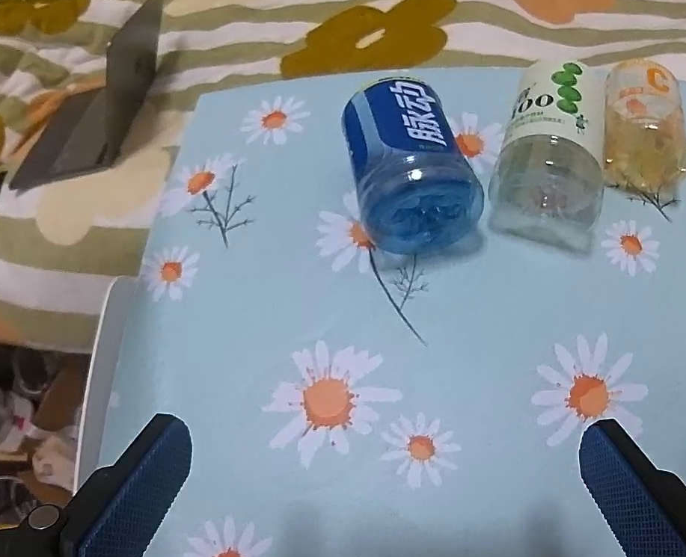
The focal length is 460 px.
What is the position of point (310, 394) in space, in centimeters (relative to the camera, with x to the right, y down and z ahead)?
(-1.7, 5.9, 23.0)

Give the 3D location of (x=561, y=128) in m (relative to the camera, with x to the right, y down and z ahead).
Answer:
(0.113, -0.080, 0.214)

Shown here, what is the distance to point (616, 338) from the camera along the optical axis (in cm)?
21.7

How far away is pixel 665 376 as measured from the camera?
200 mm

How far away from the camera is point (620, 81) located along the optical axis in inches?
9.72

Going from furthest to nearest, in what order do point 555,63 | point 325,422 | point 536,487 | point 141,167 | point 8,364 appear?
point 8,364 → point 141,167 → point 555,63 → point 325,422 → point 536,487

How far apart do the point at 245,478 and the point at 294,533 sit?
3.7 centimetres

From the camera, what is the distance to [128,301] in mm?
248

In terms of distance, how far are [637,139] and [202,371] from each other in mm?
290

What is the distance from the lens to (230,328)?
25.6 cm

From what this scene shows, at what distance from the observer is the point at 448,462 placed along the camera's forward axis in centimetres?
20.3

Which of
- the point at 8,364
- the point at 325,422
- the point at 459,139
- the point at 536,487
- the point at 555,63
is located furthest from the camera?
the point at 8,364

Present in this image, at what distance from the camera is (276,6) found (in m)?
0.801

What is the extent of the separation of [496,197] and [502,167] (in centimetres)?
1.9

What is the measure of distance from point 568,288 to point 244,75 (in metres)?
0.635

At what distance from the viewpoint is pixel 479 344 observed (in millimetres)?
230

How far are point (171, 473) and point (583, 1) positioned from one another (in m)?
0.985

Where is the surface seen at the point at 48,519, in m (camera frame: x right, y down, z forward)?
(-0.058, 0.045, 0.066)

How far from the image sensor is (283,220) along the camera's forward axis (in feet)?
0.943

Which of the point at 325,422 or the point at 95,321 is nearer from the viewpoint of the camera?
the point at 325,422

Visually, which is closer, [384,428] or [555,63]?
[384,428]

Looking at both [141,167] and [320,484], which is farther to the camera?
[141,167]

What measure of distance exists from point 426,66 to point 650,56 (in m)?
0.333
